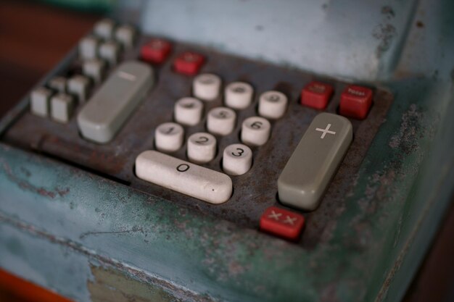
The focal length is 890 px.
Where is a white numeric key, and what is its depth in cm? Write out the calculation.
Location: (183, 177)
Opposite edges: (135, 161), (231, 193)
Size in the image = sqrt((231 - 135)**2 + (193 - 161)**2) = 101 px
Actual size ~ 5.3 cm
Depth = focal length * actual size / size in the image = 890 * 5.3 / 101 = 46.7 cm
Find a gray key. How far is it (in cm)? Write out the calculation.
Location: (315, 161)
Opposite edges: (289, 206), (340, 116)
Size in the image = sqrt((340 - 289)**2 + (206 - 116)**2) = 103 px
Actual size ~ 5.3 cm
Depth = focal length * actual size / size in the image = 890 * 5.3 / 103 = 45.8 cm
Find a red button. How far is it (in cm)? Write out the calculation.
Location: (282, 223)
Opposite edges: (260, 217), (302, 228)
Size in the image = sqrt((302 - 260)**2 + (228 - 217)**2) = 43 px
Actual size ~ 2.1 cm
Depth = focal length * actual size / size in the image = 890 * 2.1 / 43 = 43.5 cm
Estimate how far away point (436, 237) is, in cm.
56.5
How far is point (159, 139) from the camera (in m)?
0.49
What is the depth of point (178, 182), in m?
0.47
